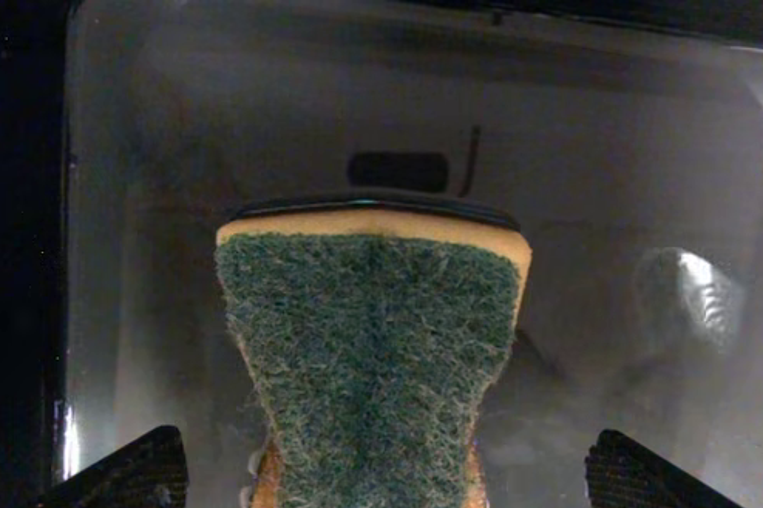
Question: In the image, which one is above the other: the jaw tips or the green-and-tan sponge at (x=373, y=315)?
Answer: the green-and-tan sponge at (x=373, y=315)

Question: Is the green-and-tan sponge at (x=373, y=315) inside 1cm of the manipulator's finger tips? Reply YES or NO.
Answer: NO

